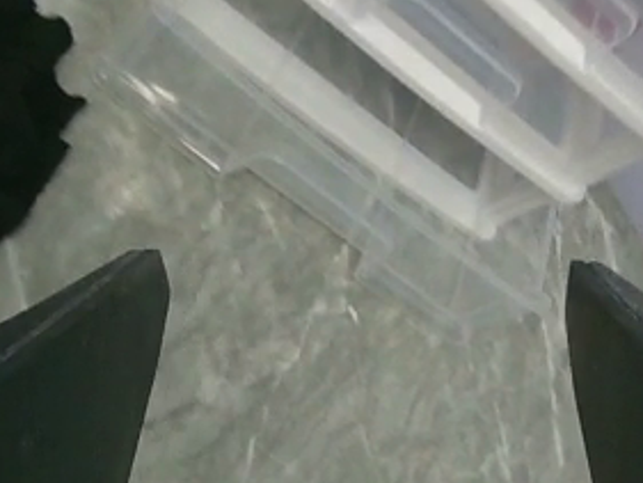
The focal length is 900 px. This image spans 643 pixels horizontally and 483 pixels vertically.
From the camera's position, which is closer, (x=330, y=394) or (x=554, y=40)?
(x=554, y=40)

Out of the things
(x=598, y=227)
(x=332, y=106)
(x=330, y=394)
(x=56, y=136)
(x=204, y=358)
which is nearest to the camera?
(x=56, y=136)

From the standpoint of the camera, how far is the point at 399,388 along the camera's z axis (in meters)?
0.446

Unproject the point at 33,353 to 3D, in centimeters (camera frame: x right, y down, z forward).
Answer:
(-3.2, 1.2, 10.3)

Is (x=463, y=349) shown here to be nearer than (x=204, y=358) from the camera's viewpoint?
No

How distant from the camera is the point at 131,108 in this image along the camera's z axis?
404mm

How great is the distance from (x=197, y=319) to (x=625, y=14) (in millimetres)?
223

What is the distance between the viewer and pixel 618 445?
0.115 m

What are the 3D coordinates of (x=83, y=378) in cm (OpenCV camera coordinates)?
(-3.0, 1.7, 11.8)

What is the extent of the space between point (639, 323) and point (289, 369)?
0.312 m

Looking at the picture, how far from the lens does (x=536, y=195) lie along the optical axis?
480 mm

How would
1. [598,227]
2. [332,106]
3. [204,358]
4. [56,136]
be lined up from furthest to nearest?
[598,227]
[332,106]
[204,358]
[56,136]

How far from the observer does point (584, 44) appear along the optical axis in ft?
1.245

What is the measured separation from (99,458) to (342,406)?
30.5 centimetres

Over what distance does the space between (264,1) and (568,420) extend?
11.38 inches

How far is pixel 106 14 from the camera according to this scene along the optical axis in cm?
41.3

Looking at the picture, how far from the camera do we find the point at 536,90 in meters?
0.425

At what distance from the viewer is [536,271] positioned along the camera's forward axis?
0.537 metres

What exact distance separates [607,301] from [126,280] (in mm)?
69

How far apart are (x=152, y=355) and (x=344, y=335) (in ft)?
0.953

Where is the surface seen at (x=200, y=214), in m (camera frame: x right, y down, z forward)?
(-0.054, -0.013, 0.409)

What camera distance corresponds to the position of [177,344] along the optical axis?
0.385 m

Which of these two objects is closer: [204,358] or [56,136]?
[56,136]
